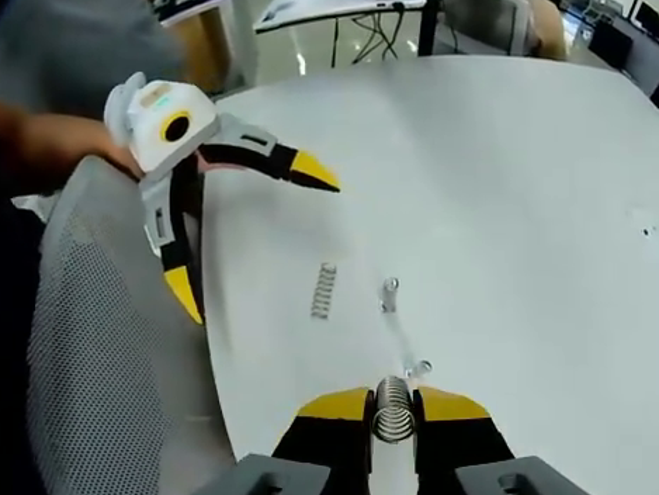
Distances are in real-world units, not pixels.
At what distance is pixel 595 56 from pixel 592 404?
16.034 ft

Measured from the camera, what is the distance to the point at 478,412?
0.073 metres

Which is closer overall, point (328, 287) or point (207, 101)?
point (207, 101)

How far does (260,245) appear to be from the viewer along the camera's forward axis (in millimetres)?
320

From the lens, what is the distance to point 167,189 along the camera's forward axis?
0.220m

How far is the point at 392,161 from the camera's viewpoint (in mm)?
355

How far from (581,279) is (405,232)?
21.2cm

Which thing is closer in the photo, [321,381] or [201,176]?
[321,381]

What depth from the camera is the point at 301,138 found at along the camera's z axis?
15.70 inches

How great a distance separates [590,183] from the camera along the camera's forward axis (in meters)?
0.303

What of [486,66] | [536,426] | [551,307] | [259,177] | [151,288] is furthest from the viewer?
[486,66]

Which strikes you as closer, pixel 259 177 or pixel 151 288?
pixel 151 288

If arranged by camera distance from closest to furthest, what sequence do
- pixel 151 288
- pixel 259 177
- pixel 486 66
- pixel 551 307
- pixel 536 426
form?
pixel 536 426 → pixel 551 307 → pixel 151 288 → pixel 259 177 → pixel 486 66

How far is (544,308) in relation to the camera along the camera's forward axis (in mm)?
237

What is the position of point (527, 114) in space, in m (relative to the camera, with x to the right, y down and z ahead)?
(0.321, -0.233, 0.384)

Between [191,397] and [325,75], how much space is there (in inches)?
21.06

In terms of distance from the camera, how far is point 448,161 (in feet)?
1.133

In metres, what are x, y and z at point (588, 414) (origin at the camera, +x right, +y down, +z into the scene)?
(0.245, 0.166, 0.173)

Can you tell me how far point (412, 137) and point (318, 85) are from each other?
0.706 feet

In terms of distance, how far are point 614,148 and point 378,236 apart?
0.495 metres

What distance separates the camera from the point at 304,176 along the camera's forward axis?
247 mm

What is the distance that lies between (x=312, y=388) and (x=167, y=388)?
0.482 feet

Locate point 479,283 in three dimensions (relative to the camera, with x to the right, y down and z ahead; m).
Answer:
(0.146, 0.035, 0.263)
